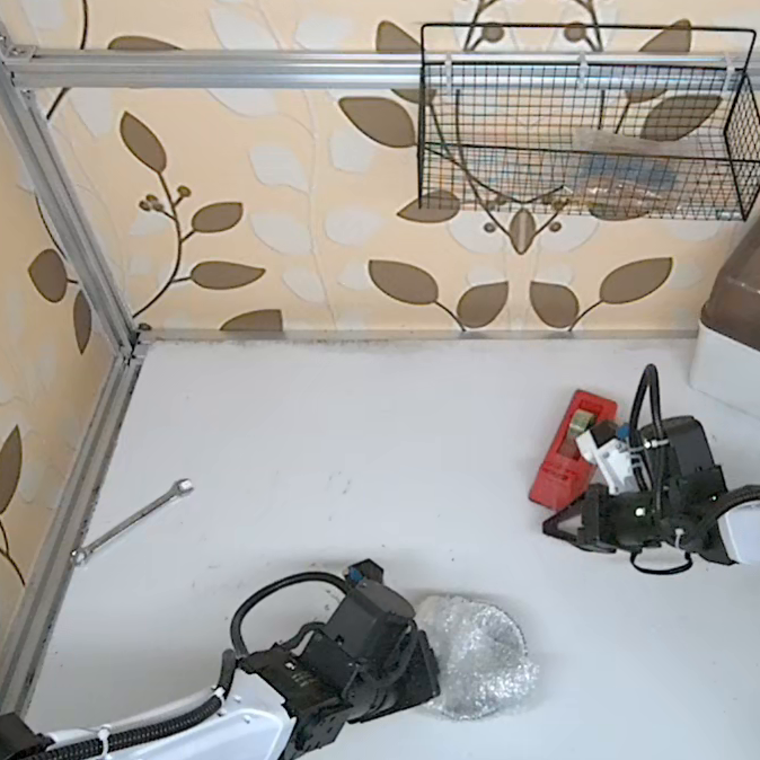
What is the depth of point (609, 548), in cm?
89.8
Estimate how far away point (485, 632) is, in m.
0.871
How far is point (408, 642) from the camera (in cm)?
70.4
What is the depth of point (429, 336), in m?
1.246
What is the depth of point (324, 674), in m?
0.681
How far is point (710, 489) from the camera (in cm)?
81.7
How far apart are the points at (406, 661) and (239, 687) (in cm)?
14.6
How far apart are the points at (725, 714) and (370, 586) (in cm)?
43.0
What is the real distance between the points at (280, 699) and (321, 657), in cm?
7.6
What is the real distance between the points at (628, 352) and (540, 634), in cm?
46.3
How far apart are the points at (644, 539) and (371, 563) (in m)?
0.286
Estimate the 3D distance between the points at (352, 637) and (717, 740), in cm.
43.3
